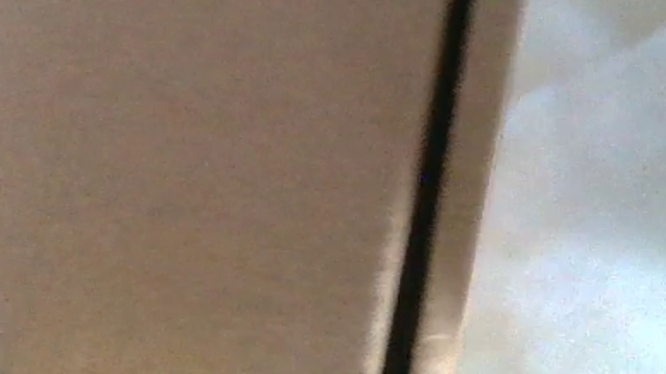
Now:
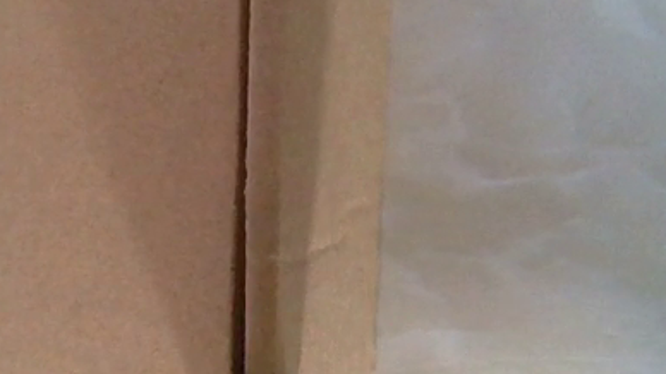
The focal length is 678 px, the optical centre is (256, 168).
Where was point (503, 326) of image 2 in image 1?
out of view
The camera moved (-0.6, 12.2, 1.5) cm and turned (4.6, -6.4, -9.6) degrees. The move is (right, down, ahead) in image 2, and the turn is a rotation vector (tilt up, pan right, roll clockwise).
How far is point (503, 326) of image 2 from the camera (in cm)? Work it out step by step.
Match in image 1: out of view, so can't triangulate
Depth by eye ≈ 11.9 cm
